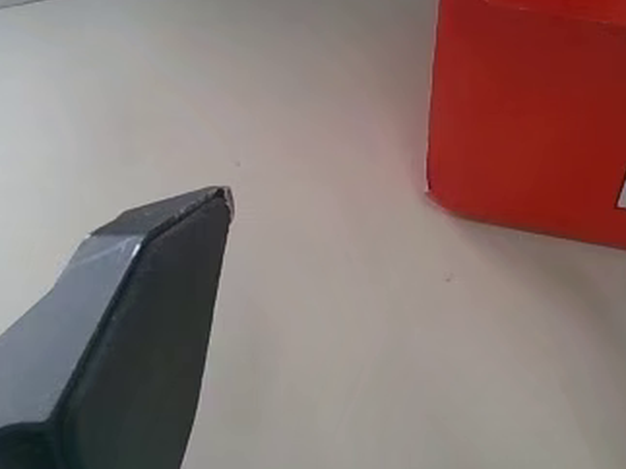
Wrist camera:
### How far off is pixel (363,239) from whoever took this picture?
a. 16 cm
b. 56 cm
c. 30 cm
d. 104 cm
a

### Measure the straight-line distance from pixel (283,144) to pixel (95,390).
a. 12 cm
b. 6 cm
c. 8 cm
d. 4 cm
a

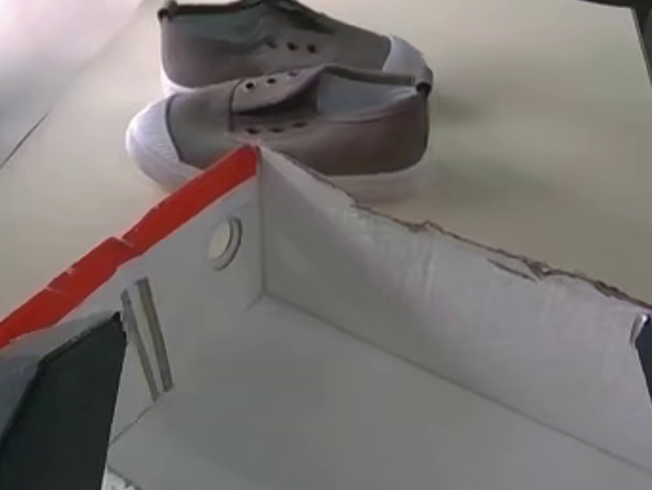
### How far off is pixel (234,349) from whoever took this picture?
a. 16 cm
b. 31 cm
b

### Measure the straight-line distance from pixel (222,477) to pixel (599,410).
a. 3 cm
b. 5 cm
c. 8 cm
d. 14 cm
d

